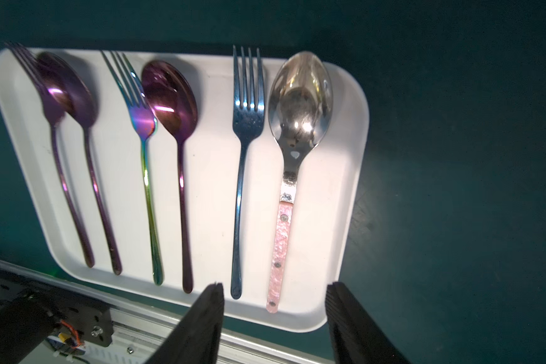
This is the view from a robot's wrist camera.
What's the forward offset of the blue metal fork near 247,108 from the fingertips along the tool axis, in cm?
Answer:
9.6 centimeters
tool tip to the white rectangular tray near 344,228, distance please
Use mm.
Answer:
91 millimeters
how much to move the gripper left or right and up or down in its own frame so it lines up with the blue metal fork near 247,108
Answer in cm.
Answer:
2.2 centimeters left, 6.6 centimeters up
